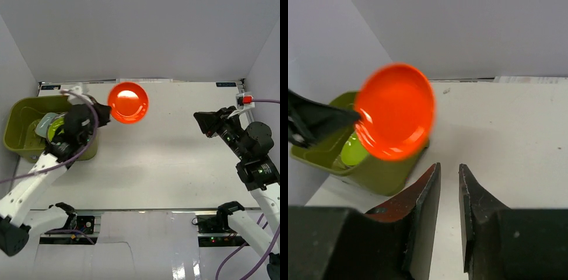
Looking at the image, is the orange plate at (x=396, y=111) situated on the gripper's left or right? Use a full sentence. Relative to my fingers, the orange plate at (x=396, y=111) is on my left.
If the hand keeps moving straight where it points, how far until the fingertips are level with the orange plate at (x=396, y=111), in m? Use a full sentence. In the gripper's forward direction, the gap from the tips to the orange plate at (x=396, y=111) measures 0.18 m.
